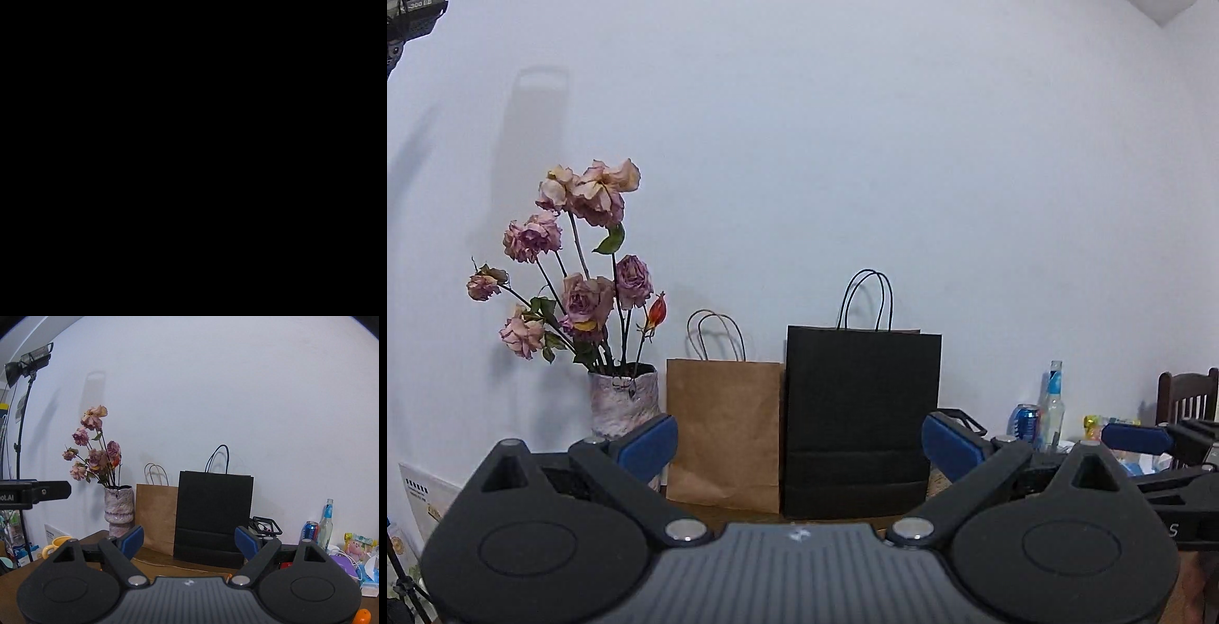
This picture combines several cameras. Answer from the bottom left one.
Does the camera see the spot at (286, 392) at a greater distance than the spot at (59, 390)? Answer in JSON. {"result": false}
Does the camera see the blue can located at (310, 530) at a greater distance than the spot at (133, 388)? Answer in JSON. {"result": false}
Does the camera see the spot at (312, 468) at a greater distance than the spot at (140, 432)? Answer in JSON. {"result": false}
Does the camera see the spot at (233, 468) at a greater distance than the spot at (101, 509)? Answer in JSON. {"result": false}
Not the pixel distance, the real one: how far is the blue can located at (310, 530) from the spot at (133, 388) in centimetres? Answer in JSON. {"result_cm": 99.7}
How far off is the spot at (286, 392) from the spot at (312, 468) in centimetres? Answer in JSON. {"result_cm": 31.7}
